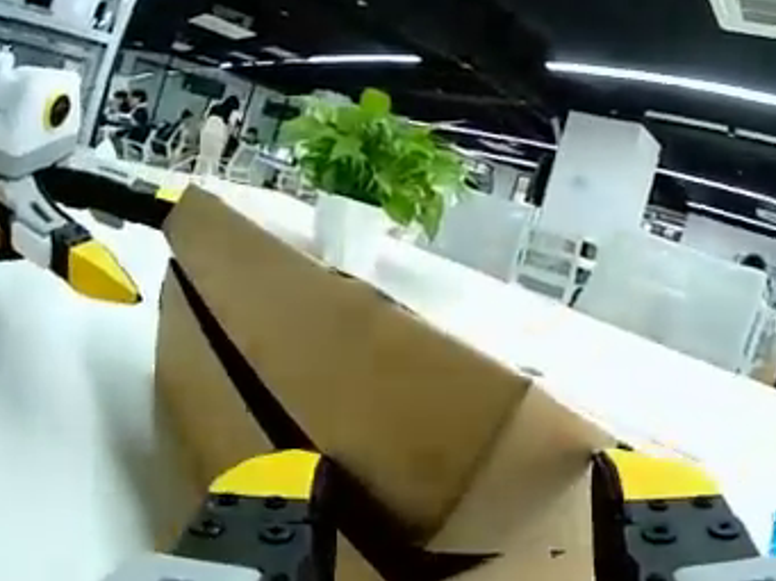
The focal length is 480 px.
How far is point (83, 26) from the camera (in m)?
1.532
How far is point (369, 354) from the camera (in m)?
0.107
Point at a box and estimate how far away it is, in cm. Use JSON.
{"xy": [281, 354], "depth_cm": 13.1}
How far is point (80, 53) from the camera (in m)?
1.713
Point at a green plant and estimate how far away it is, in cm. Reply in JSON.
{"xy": [360, 151], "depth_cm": 81.2}
